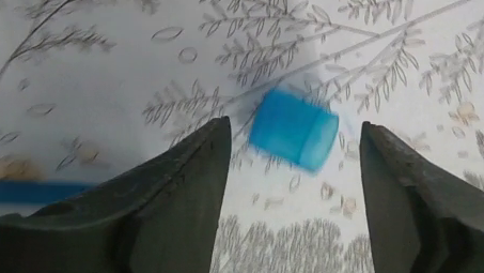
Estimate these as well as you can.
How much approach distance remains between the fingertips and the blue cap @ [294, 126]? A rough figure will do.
2 cm

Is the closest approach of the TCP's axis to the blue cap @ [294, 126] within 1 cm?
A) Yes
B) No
B)

